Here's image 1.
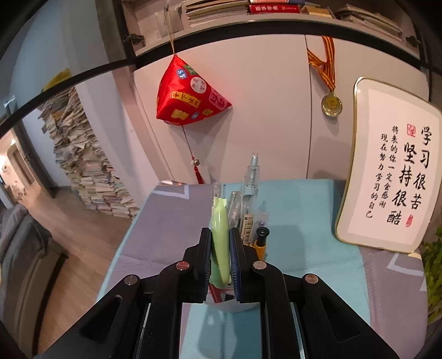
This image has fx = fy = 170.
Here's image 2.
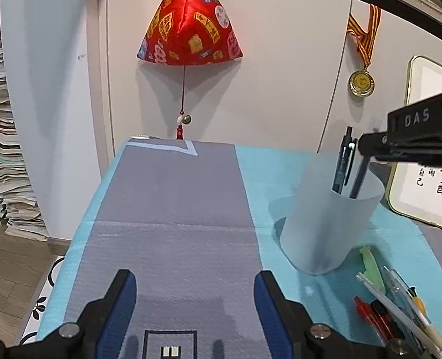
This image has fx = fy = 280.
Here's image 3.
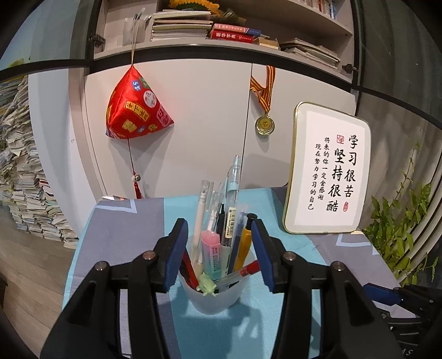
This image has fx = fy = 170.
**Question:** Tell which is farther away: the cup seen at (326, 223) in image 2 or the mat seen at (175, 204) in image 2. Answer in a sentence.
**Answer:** Of the cup seen at (326, 223) in image 2 and the mat seen at (175, 204) in image 2, the more remote from the camera is the mat.

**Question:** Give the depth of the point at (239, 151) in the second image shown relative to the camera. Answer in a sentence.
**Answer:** The point at (239, 151) in the second image shown lies at roughly 42.7 cm from the camera.

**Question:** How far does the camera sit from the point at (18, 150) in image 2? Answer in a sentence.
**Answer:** The image puts the point at (18, 150) in image 2 at a depth of 68.9 cm.

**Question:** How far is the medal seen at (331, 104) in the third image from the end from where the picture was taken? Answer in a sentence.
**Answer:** The medal seen at (331, 104) in the third image from the end appears at a camera distance of 34.5 cm.

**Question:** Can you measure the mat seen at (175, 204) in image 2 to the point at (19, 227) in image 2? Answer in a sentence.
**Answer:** The actual distance between the mat seen at (175, 204) in image 2 and the point at (19, 227) in image 2 is close to 88.7 cm.

